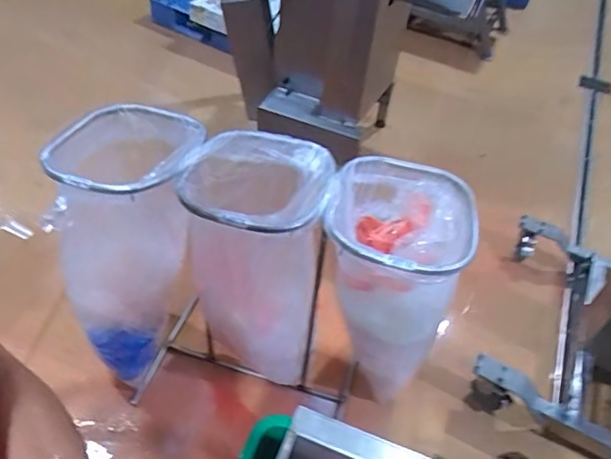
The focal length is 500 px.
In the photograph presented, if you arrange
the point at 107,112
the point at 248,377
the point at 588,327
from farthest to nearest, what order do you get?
the point at 588,327 > the point at 248,377 > the point at 107,112

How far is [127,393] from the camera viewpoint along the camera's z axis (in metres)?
1.52

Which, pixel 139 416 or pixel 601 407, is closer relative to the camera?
pixel 139 416

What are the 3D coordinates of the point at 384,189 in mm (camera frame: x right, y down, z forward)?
(205, -105, 1292)

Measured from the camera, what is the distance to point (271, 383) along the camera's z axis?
162.1cm

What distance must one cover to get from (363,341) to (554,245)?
1.26 meters

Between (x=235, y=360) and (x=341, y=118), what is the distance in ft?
5.62

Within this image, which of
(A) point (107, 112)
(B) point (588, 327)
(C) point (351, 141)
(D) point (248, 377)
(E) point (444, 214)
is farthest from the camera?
(C) point (351, 141)

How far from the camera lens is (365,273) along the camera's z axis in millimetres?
1050

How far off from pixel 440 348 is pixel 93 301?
150.7 cm

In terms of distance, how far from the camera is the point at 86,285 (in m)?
1.24

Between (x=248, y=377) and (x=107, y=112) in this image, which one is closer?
(x=107, y=112)

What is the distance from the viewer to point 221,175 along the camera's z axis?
126.3cm

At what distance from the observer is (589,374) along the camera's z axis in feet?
5.62

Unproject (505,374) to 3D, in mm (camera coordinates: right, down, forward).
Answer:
(633, 458, 1571)

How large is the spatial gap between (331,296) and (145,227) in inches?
39.88

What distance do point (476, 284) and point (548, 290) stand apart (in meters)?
0.33

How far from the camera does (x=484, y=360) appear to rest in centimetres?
158.2

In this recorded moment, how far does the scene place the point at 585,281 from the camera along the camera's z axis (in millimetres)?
2083

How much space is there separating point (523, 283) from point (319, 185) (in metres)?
1.29

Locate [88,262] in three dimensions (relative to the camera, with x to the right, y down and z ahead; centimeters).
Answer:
(-52.7, 7.9, 120.8)

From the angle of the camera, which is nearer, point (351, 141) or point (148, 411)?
point (148, 411)

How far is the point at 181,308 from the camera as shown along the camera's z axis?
1.78 metres
